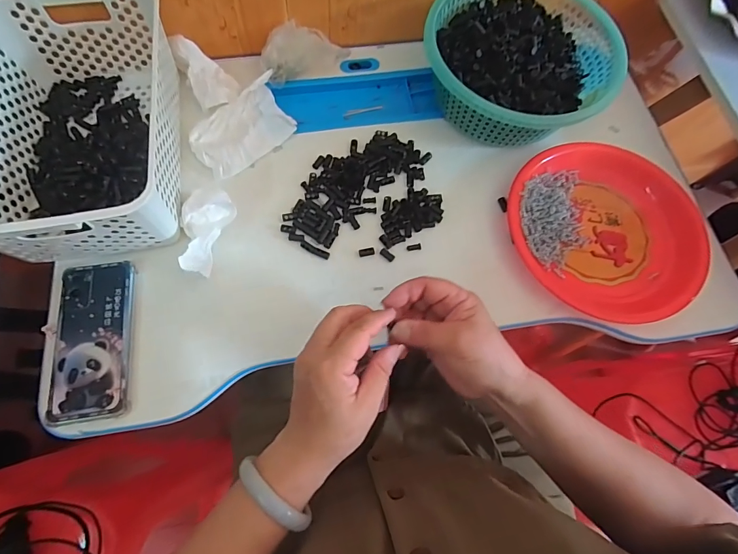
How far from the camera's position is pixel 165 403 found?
39.3cm

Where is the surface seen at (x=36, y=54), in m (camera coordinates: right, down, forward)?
(-0.443, -0.297, 0.490)

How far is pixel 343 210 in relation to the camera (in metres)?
0.480

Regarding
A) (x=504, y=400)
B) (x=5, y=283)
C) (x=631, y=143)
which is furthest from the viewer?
(x=631, y=143)

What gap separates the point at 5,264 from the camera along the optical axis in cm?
49.9

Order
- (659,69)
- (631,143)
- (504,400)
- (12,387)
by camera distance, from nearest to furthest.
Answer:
(504,400)
(12,387)
(631,143)
(659,69)

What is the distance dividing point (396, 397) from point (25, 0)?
671mm

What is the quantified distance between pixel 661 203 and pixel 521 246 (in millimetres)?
212

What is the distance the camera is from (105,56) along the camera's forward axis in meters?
0.515

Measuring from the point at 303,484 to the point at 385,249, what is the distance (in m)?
0.264

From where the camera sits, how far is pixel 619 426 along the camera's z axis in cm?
63.1

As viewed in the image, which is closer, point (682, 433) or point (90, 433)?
point (90, 433)

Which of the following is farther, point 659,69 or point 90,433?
point 659,69

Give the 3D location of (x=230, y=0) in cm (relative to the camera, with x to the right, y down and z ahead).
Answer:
(-18.4, -36.7, 49.6)

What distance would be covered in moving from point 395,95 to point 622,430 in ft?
2.046

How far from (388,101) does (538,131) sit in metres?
0.221

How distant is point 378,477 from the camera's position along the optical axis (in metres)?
0.365

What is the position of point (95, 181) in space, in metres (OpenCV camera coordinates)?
(-0.326, -0.115, 0.447)

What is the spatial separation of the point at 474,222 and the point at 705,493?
0.321 meters

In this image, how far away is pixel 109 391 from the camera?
386 millimetres

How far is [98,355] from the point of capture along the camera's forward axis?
39.5 cm

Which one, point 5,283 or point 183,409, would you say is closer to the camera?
point 183,409

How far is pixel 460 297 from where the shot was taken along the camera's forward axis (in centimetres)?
33.8
